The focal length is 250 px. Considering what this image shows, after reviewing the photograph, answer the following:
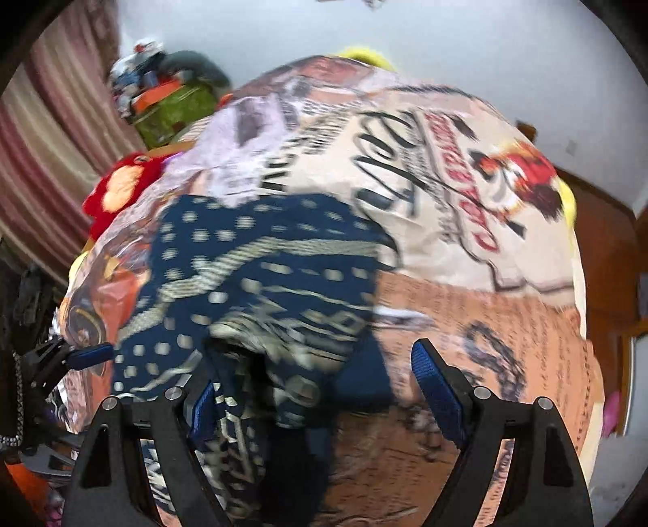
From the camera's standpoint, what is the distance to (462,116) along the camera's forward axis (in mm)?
317

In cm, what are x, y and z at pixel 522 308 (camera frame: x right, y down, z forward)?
(16.9, 3.1, 16.5)

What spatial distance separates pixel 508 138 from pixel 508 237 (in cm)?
20.7

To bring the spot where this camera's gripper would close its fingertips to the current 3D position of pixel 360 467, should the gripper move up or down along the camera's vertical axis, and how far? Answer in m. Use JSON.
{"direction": "down", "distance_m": 0.097}

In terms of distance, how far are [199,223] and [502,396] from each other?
0.852 feet

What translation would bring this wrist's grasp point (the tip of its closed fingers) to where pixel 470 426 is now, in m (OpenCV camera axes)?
(0.043, 0.011, -0.072)

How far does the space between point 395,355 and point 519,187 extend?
27.6 cm

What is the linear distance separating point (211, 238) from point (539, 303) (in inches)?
11.00

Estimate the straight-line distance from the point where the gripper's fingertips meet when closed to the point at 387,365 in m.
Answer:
0.067

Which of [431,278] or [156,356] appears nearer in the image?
[156,356]

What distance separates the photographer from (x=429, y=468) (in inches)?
4.75

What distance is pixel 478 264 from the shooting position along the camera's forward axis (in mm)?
204

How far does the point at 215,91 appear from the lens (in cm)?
124.3

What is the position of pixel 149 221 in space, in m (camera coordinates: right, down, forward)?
(-0.325, -0.094, 0.365)

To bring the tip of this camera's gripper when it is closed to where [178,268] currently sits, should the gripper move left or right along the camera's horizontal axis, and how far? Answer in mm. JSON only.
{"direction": "left", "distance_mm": 104}

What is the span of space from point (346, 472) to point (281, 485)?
46 mm

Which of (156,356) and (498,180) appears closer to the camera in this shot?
(156,356)

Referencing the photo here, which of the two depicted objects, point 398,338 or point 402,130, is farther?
point 402,130

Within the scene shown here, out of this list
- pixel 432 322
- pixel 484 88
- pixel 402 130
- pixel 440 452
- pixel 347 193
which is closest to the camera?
pixel 440 452

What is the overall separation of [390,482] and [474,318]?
14.0 centimetres

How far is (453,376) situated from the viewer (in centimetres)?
7.8

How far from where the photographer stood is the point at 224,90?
1.243m

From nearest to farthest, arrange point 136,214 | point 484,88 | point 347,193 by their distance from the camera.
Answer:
point 347,193
point 136,214
point 484,88

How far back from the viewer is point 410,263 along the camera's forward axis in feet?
0.744

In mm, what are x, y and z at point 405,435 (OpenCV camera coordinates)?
(54, 110, 138)

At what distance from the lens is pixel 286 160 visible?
28.3 cm

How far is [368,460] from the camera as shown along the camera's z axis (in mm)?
134
